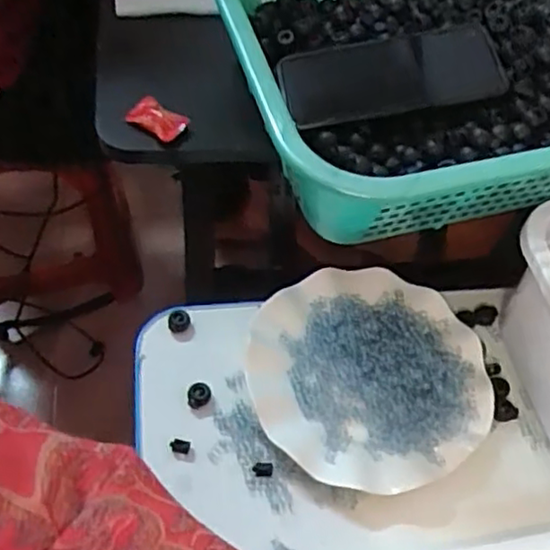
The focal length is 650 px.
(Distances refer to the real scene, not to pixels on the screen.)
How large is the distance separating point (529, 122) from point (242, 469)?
32.3 cm

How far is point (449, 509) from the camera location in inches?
18.49

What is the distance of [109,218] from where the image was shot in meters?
1.158

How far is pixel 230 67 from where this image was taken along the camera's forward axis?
1.883 ft

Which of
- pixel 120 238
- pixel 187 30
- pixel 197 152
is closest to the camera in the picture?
pixel 197 152

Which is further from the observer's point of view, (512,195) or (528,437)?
(528,437)

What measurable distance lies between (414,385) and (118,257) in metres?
0.853

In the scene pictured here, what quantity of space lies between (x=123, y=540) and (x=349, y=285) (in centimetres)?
30.7

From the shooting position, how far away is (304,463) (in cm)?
46.3

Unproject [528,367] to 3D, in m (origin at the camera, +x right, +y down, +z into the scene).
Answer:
(0.196, 0.072, 0.506)

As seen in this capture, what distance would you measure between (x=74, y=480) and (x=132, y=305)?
103.7 cm

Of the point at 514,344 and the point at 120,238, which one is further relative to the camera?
the point at 120,238

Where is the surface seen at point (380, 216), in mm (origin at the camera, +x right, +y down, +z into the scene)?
(69, -38, 427)

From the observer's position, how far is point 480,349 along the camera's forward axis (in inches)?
20.46

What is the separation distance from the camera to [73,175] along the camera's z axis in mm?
1070

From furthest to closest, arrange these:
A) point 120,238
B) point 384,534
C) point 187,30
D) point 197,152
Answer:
point 120,238, point 187,30, point 197,152, point 384,534

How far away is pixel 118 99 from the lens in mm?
535

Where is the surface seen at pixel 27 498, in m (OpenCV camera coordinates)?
(-0.107, 0.096, 0.276)

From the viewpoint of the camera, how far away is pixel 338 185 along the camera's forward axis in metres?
0.371

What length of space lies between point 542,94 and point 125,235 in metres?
0.858

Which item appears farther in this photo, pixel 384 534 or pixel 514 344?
pixel 514 344

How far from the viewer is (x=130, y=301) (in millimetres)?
1310

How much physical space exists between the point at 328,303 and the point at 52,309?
2.929ft
